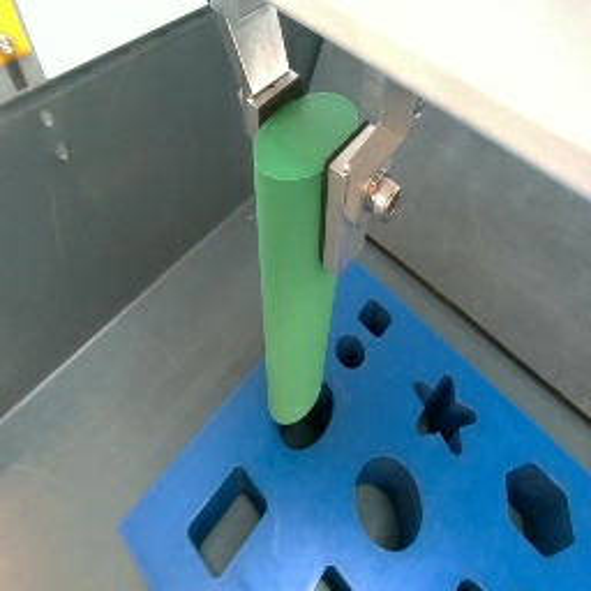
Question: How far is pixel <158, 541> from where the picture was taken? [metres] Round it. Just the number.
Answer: 0.21

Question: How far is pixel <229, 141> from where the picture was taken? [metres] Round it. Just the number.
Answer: 0.37

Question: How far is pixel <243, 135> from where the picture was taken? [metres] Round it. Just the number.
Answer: 0.38

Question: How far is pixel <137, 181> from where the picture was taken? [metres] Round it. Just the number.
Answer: 0.31

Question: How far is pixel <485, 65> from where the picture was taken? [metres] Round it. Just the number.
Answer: 0.07

